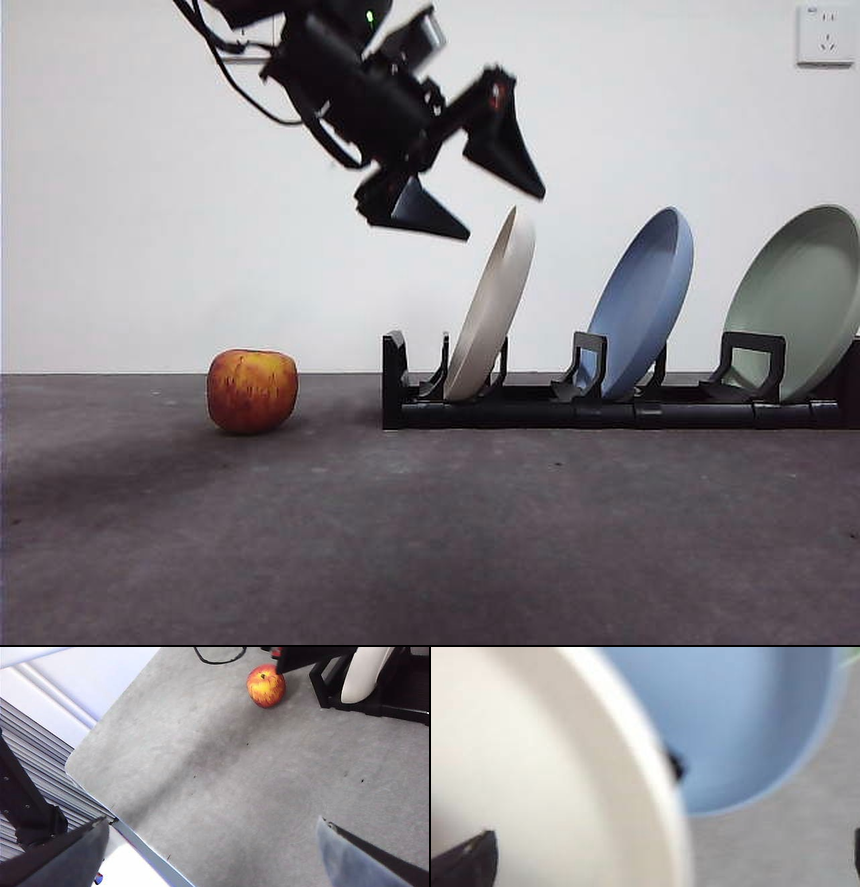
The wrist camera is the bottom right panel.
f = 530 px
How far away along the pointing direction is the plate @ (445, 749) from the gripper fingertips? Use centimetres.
8.8
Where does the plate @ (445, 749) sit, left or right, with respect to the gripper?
left
